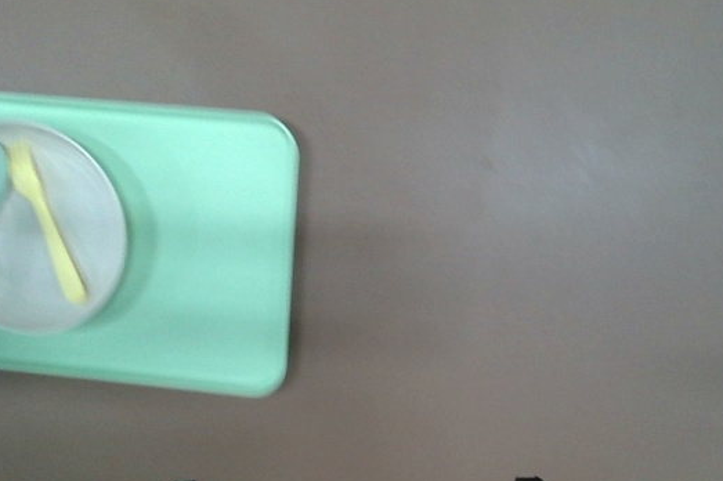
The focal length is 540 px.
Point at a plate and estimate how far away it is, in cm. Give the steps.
Position in the image: (20, 297)
Edges: (37, 125), (37, 333)
Span in pixels = 333 − 125 = 208 px
Actual span ≈ 20.0 cm
Depth = focal length × actual span ÷ span in pixels = 540 × 20.0 ÷ 208 = 51.9 cm
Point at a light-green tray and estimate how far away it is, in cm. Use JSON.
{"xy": [194, 318], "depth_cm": 52.1}
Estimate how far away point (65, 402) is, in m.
0.548
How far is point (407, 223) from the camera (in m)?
0.493
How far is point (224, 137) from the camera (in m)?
0.489
